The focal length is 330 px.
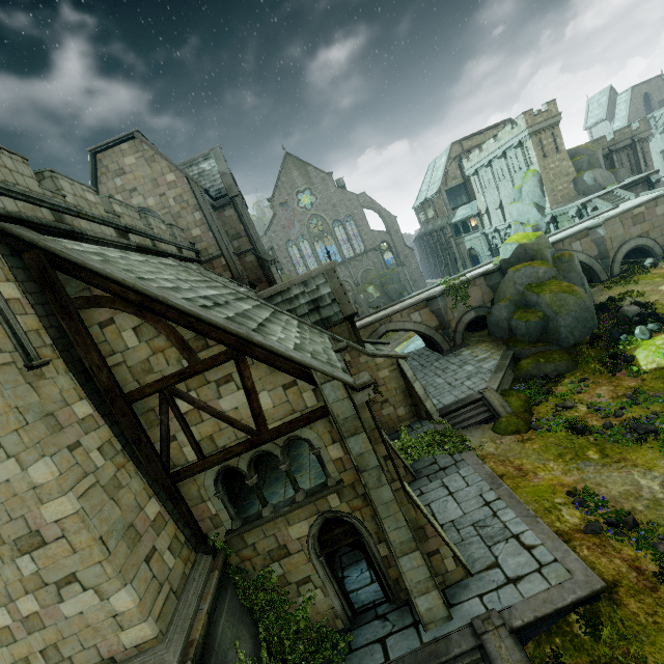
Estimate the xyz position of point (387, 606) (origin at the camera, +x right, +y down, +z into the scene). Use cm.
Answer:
(166, 821, 994)

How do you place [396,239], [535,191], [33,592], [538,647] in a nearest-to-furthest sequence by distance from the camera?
[33,592], [538,647], [535,191], [396,239]

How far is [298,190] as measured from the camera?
184ft

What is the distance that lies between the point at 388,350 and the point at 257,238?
1308 cm

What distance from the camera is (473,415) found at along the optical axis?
733 inches

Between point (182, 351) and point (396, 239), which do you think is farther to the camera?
point (396, 239)

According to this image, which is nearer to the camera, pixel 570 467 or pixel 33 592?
pixel 33 592

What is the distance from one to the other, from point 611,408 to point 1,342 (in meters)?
21.6

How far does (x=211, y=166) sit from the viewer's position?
25031 mm

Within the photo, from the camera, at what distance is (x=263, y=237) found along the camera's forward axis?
5672cm

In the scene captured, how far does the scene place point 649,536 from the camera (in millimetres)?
9750

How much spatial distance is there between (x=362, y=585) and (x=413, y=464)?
19.4 ft

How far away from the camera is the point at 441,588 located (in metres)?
9.77

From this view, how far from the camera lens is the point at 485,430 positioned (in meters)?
17.6

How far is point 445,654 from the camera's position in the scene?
8.30 metres

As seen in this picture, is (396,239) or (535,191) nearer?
(535,191)

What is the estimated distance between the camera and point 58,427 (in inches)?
266

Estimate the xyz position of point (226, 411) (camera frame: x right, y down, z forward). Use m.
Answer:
(-2.74, 2.07, 8.65)

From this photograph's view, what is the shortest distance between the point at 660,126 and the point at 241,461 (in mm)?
88961

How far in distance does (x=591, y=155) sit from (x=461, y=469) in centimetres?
4201

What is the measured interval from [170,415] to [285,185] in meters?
54.7

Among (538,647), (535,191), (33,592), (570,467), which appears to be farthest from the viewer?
(535,191)

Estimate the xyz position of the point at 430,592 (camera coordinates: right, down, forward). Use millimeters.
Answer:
(2642, 7030, 8945)
